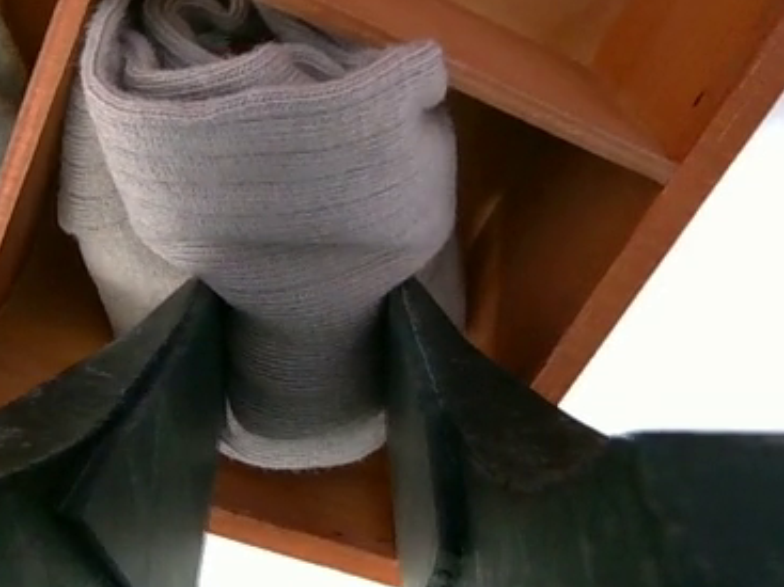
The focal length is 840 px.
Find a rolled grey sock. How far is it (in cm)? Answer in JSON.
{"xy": [276, 148], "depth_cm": 10.7}
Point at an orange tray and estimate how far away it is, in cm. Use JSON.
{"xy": [746, 39], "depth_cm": 11.7}
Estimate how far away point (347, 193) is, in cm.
11.1
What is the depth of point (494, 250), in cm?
16.6
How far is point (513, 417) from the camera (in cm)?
8.2
